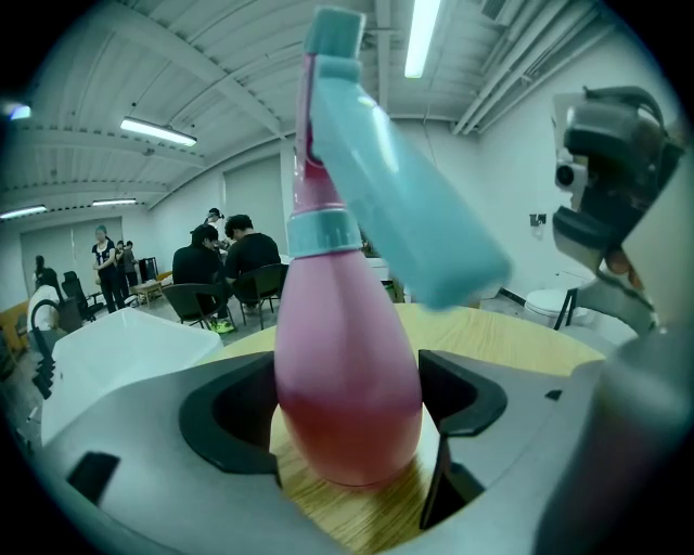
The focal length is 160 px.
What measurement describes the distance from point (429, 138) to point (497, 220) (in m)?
1.73

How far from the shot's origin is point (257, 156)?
7.590ft

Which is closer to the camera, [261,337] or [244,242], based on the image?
[261,337]

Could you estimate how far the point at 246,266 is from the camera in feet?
3.85

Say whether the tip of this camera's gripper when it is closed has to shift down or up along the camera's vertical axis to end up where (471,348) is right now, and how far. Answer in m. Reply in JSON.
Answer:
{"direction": "down", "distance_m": 0.041}

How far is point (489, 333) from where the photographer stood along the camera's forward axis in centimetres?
18.8

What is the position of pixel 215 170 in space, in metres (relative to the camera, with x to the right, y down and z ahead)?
(-2.790, -2.150, 2.435)

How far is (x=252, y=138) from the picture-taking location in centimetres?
204.7

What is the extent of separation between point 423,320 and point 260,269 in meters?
1.29

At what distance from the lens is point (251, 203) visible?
2653mm

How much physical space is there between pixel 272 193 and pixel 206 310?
7.713 ft

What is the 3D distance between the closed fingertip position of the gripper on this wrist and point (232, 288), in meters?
1.54

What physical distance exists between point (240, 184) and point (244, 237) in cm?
241.1

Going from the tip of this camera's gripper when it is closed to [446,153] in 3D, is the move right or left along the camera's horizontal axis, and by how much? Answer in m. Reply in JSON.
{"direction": "right", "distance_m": 1.488}

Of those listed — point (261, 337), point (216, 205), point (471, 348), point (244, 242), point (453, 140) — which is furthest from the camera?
point (216, 205)

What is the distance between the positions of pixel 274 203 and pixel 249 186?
2.263ft

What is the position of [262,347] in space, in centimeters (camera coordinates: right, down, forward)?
(-12.4, 10.2, 20.2)

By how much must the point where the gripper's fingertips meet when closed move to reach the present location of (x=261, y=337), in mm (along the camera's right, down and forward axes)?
(-144, 43, 113)

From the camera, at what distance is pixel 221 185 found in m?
2.58

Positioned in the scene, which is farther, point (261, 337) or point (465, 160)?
point (465, 160)

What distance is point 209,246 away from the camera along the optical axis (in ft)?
3.52

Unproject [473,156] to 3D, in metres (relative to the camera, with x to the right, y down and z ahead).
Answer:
(1.984, -1.929, 1.931)

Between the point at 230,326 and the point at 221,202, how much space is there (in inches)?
109.25

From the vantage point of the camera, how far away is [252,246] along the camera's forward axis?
1.18 metres

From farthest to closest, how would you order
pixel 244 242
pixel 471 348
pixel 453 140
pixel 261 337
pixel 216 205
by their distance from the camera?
pixel 216 205 > pixel 453 140 > pixel 244 242 > pixel 261 337 > pixel 471 348

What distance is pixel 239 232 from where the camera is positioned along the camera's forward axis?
3.890ft
